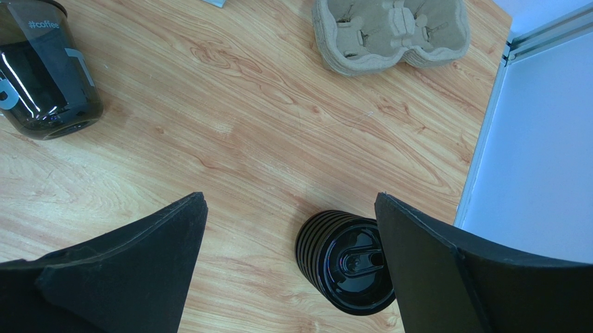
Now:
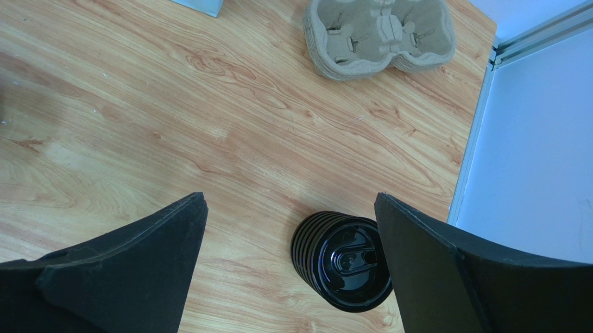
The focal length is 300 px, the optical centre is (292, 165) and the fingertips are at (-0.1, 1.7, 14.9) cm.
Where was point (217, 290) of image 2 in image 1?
[220, 289]
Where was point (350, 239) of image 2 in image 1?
[356, 240]
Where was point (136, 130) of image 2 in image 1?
[138, 124]
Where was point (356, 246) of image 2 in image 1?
[363, 247]
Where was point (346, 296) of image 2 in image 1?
[351, 298]
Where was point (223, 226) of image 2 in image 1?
[226, 224]
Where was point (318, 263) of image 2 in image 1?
[324, 264]
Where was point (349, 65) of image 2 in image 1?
[359, 60]
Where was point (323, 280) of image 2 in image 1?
[328, 281]
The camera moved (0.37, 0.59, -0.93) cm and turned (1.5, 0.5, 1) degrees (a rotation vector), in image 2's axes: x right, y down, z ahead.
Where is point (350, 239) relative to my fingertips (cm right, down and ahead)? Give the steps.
In image 1: (356, 240)
Lens distortion: small
With the camera's turn undone = (356, 240) rotated by (-1.5, -0.5, -1) degrees = (355, 247)
Parallax in y = 247 - 239 = 8 px, too small to triangulate
Estimated depth: about 30.1 cm
Right of the camera = (x - centre x) * depth / focal length = (350 - 292) * 30.1 / 300 = 5.8 cm
Down from the camera = (y - centre y) * depth / focal length = (239 - 165) * 30.1 / 300 = 7.4 cm
Offset = (right, down, depth) - fingertips = (5.8, 7.4, 30.1) - (-0.1, 1.7, 14.9) = (5.9, 5.7, 15.2) cm
Would closing now pinch that exact spot? no
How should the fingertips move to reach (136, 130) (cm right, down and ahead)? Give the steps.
In image 1: (138, 124)
Lens distortion: small
With the camera's turn undone = (138, 124) rotated by (-1.5, -0.5, -1) degrees = (135, 135)
Parallax in y = 135 - 130 = 5 px, too small to triangulate
Estimated depth: about 31.6 cm
Right of the camera: about -16.6 cm
Down from the camera: about -3.7 cm
Offset = (right, down, depth) - fingertips = (-16.6, -3.7, 31.6) - (-0.1, 1.7, 14.9) = (-16.5, -5.4, 16.7) cm
Would closing now pinch that exact spot? no
